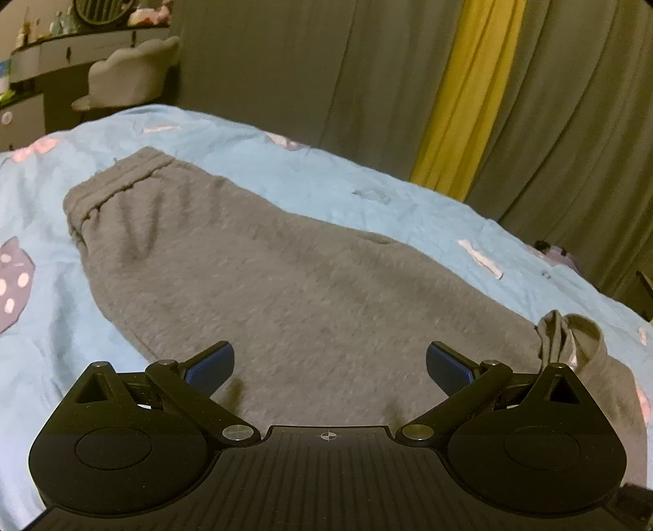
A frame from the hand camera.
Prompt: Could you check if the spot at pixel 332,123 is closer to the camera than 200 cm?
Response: yes

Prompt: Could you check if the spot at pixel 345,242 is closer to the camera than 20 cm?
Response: no

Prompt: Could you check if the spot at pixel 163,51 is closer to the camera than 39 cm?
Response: no

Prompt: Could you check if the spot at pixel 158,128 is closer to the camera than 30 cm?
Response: no

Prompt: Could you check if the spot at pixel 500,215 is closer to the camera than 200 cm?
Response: yes

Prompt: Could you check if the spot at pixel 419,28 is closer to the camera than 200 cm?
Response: yes

